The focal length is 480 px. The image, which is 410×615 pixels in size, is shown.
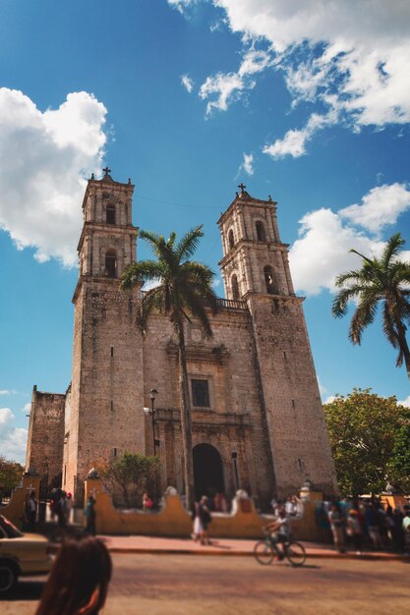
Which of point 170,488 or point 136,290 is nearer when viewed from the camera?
point 170,488

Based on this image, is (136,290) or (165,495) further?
(136,290)

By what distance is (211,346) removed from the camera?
3120cm

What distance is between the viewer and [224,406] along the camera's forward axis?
29.0 metres

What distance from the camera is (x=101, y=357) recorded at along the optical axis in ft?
93.0

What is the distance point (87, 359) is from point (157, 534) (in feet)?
82.6

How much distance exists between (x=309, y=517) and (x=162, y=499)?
1347 millimetres

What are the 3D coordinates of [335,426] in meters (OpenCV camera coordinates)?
(10.94, 10.00, 39.78)

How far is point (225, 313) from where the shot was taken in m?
32.9

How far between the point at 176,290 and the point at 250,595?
871 centimetres

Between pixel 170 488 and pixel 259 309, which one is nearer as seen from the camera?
pixel 170 488

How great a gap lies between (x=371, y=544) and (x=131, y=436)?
23823 mm

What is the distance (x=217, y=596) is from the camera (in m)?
3.51

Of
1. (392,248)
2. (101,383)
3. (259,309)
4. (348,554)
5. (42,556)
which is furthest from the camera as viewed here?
(259,309)

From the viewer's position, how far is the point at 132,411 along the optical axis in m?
27.5

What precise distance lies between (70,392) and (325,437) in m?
17.0

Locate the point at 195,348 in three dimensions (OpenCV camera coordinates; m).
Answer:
(-0.63, 2.61, 30.42)

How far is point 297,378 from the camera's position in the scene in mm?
31547

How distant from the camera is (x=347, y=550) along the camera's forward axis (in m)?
4.09

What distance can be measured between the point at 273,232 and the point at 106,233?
42.2 ft

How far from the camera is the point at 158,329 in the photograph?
3122cm

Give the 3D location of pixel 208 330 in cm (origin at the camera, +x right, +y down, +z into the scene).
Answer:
(11, 66, 1364)

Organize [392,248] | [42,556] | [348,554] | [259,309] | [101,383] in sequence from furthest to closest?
[259,309], [101,383], [392,248], [348,554], [42,556]
